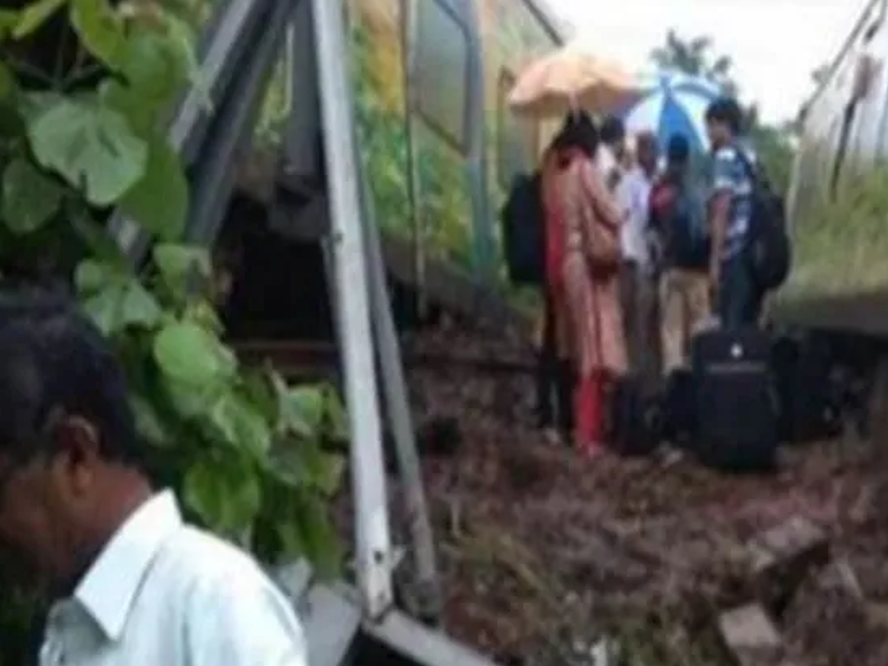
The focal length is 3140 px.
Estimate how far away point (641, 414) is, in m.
14.133
